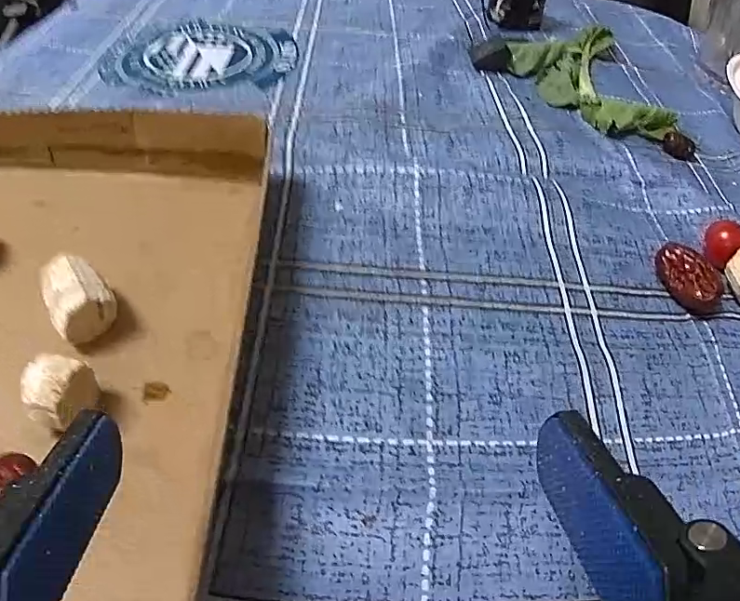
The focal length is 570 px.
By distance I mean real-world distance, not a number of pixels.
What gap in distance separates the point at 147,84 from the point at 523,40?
0.318 metres

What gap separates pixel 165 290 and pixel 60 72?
0.253 metres

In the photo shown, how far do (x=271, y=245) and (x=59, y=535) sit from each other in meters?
0.205

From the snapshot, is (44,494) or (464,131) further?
(464,131)

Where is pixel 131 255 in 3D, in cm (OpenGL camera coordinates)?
(-11.1, 2.0, -25.2)

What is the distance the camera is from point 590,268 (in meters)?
0.289

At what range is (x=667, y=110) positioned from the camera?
0.401m

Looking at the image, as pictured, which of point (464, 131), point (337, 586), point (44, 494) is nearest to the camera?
point (44, 494)

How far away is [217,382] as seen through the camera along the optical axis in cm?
21.5

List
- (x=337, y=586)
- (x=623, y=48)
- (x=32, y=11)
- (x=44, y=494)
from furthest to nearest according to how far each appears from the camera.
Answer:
1. (x=32, y=11)
2. (x=623, y=48)
3. (x=337, y=586)
4. (x=44, y=494)

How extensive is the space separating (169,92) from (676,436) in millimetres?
367

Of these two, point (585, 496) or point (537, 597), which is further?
point (537, 597)

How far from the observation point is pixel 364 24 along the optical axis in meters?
0.470

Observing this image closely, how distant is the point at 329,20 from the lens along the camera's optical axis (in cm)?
47.0

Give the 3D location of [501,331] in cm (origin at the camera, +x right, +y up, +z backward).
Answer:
(5.9, -1.4, -25.4)

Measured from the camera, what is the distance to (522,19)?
496 millimetres

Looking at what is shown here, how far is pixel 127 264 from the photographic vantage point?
24.7 cm

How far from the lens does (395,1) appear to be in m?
0.522

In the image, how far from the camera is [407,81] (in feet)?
1.317

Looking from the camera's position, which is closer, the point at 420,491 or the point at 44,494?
the point at 44,494

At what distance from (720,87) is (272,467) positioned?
570 millimetres

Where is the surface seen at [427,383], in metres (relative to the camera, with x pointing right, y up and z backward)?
(0.024, -0.034, -0.231)

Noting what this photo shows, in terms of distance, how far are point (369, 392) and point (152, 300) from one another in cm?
10.1
